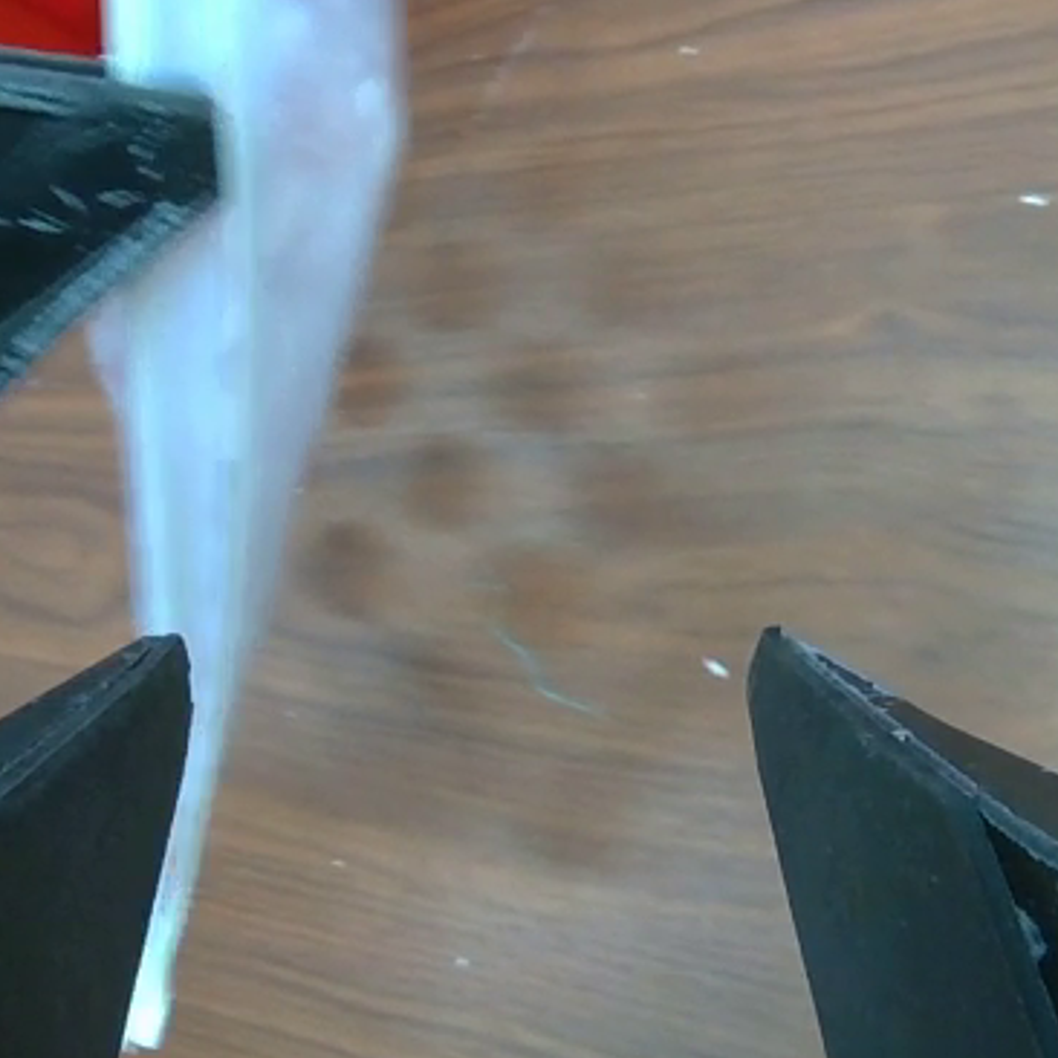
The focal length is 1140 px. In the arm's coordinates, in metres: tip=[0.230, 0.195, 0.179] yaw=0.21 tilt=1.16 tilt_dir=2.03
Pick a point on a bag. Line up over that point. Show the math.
Bag: at (238, 247)
Going straight down, the gripper lands at: (792, 715)
Error right in the image ≈ -0.020 m
Error up in the image ≈ 0.053 m
Image right, in the arm's axes = (cos(yaw), sin(yaw)) = (cos(0.21), sin(0.21)) = (0.978, 0.208)
Image up, in the arm's axes = (-sin(yaw), cos(yaw)) = (-0.208, 0.978)
Move = error right * image right + error up * image up = -0.020 * (0.978, 0.208) + 0.053 * (-0.208, 0.978) = (-0.031, 0.048) m
Target = tip + move = (0.230, 0.195) + (-0.031, 0.048) = (0.199, 0.243) m
Length of the move = sqrt((-0.031)^2 + 0.048^2) = 0.057 m
Lined up already (within 0.02 m)? 0.057 >= 0.02, so no
